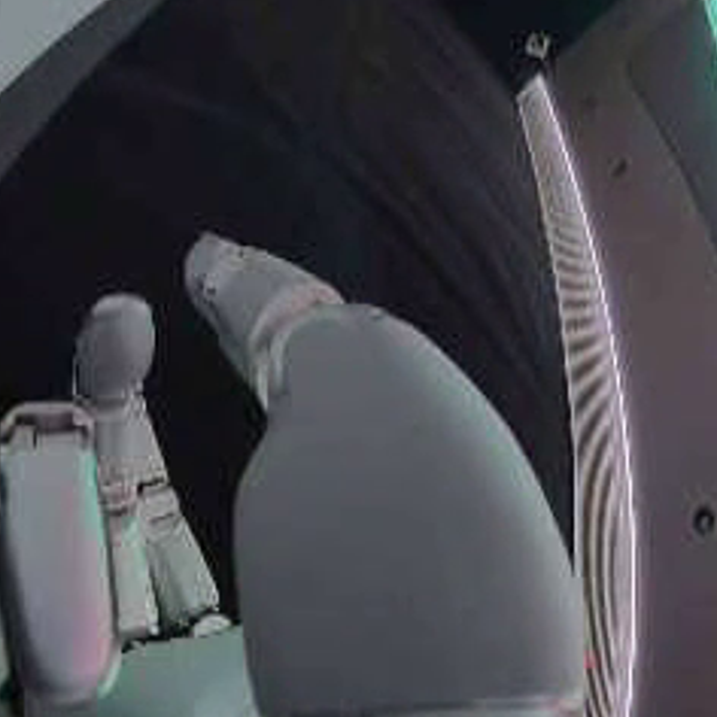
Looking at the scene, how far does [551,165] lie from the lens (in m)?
2.397

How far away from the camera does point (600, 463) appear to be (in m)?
1.743

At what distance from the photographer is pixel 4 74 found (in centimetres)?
14.0

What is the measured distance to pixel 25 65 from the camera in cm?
15.7

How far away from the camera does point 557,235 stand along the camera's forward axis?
2263 millimetres

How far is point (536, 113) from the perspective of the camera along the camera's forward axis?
2.574 metres

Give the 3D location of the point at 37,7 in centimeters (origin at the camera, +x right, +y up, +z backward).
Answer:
(-15.2, 15.6, -13.9)

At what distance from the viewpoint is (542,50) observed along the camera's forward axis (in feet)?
7.991

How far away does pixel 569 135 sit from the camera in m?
2.314

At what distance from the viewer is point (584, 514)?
1697 millimetres

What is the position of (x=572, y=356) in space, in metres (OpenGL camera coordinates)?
(1.096, 0.019, -2.005)
